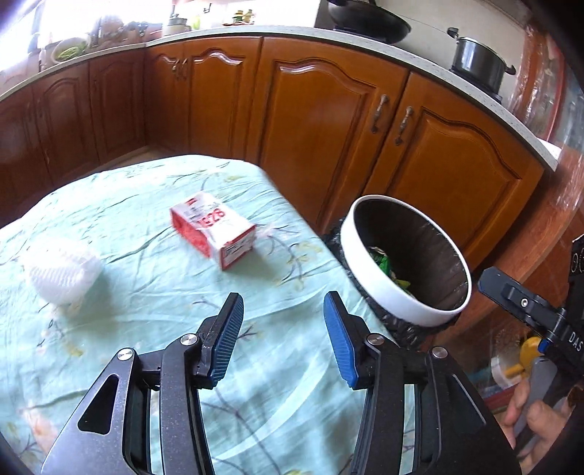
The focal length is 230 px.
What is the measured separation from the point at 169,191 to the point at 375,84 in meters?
0.529

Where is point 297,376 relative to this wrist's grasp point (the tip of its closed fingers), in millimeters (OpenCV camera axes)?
(13, 70, 19)

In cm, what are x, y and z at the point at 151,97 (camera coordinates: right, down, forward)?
(-74.6, -82.0, 94.5)

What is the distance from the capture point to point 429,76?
13.21 inches

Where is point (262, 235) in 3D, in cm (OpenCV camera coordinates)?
(-2.0, -0.5, 24.8)

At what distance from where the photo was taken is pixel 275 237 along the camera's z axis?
0.811 ft

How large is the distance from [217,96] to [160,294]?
32.61 inches

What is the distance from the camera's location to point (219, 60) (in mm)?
621

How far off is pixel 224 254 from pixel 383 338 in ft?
0.499

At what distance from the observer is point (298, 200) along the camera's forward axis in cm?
79.4

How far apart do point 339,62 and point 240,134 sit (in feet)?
1.489

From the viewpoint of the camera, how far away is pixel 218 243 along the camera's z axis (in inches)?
7.57

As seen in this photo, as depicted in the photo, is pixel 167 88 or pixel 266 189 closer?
pixel 266 189

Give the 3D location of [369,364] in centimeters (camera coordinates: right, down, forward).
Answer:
(3.2, 4.5, 6.8)

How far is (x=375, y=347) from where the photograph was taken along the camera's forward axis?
0.072 m

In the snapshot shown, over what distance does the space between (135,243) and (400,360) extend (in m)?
0.250

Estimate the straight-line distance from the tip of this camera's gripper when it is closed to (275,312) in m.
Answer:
0.063

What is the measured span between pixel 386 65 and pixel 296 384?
0.634 m

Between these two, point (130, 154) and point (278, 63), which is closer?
point (278, 63)

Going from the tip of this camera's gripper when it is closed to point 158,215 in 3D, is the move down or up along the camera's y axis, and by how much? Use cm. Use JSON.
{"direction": "up", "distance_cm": 6.5}

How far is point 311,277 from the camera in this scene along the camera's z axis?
218 millimetres

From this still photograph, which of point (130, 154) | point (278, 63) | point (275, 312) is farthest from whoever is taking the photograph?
point (130, 154)

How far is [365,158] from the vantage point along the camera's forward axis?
0.565m

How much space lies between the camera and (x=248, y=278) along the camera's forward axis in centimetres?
20.7

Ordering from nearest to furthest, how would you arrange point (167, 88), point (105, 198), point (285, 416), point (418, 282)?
1. point (285, 416)
2. point (105, 198)
3. point (418, 282)
4. point (167, 88)

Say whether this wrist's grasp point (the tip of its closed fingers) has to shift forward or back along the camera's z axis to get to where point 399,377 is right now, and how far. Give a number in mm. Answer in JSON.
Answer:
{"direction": "back", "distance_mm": 75}

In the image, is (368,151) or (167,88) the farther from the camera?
(167,88)
